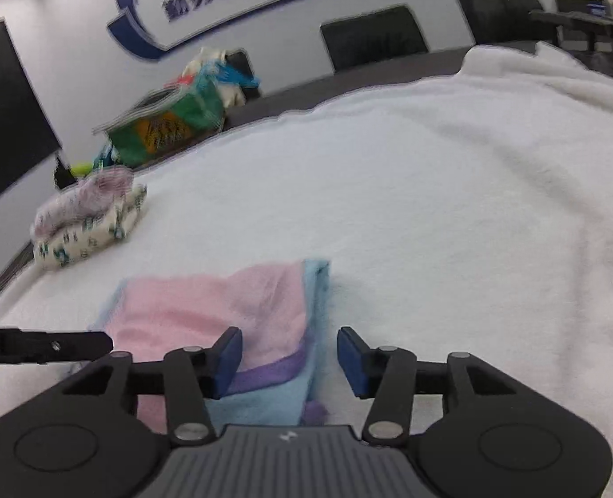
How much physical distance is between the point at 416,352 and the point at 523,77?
486 millimetres

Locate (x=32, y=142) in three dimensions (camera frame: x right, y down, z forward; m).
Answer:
(-2.042, -0.821, 1.775)

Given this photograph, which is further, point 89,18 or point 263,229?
point 89,18

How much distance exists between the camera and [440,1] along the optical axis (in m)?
1.840

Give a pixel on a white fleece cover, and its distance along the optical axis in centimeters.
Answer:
(423, 219), 22.7 centimeters

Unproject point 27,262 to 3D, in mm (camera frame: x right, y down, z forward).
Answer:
(-624, 28, 552)

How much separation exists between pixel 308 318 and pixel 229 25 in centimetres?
262.1

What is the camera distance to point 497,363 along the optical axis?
128 mm

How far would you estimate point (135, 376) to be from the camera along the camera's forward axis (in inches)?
3.01

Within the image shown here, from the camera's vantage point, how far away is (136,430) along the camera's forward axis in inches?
1.98

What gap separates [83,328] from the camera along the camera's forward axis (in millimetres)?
261

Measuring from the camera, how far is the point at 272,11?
1.987 metres

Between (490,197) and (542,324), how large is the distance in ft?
0.387

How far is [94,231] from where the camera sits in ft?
1.219

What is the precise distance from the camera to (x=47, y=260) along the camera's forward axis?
39.2cm

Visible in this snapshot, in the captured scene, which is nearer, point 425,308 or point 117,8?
point 425,308

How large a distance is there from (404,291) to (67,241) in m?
0.439

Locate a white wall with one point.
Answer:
(68,2)

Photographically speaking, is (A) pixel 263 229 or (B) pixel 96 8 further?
(B) pixel 96 8
